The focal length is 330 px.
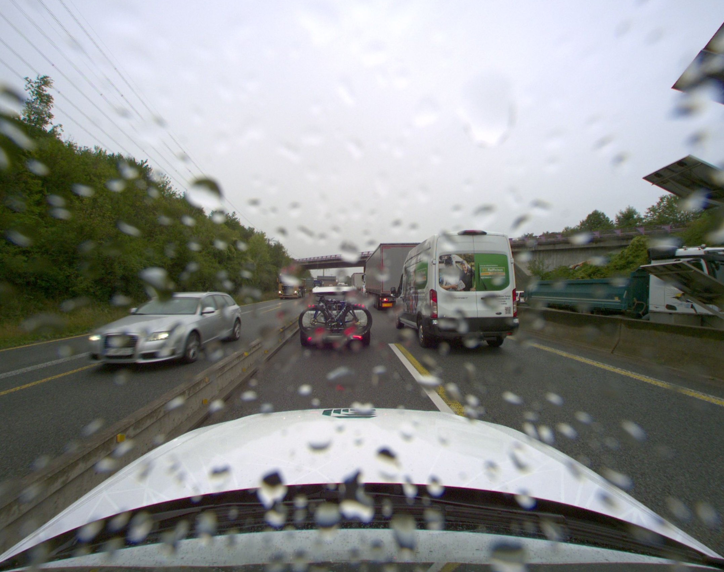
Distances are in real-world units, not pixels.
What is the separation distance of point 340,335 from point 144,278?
756 inches

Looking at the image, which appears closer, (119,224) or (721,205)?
(721,205)

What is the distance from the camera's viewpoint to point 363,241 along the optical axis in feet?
60.5

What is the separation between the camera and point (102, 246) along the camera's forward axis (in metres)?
18.6

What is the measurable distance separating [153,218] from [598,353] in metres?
29.8

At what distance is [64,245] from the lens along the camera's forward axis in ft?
47.4

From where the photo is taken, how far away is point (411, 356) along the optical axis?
7.17m

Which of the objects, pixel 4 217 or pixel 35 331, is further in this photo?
pixel 4 217

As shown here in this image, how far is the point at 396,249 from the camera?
1867 cm

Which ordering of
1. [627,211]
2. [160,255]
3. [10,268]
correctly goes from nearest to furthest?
[10,268], [160,255], [627,211]

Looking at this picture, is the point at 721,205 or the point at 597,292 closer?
the point at 721,205

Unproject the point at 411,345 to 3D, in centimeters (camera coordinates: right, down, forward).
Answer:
(124, 149, 835)

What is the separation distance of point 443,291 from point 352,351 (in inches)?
94.7

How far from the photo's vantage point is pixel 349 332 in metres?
7.28

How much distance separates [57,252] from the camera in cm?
1430

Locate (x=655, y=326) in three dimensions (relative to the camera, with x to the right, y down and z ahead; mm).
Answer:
(5780, 787, 6775)

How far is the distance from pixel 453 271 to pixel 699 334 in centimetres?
419

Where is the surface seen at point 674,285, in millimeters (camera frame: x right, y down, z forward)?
(7365, -19, 8130)

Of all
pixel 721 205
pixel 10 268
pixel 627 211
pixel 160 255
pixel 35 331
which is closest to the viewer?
pixel 721 205

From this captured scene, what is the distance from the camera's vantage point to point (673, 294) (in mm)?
9962

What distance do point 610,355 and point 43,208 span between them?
25190 millimetres

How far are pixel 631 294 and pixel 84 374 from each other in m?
15.1

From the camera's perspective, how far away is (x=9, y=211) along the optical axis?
1446 centimetres
